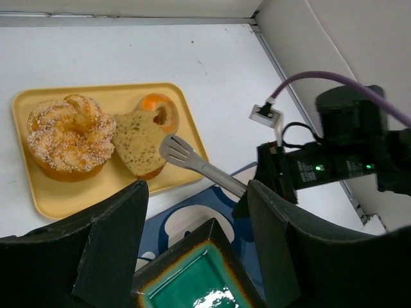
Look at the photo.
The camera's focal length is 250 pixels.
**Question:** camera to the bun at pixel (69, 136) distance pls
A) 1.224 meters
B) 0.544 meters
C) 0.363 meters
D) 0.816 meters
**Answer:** C

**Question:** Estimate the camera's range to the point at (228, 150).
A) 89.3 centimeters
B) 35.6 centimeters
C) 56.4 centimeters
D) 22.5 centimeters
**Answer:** C

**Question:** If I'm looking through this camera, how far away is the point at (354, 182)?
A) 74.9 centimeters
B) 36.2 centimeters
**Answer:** A

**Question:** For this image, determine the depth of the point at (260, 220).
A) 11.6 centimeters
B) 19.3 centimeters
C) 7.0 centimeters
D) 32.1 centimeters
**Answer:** A

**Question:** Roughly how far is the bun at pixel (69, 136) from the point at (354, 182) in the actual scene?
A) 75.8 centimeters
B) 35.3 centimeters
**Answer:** A

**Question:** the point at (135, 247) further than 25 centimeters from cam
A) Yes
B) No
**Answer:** B

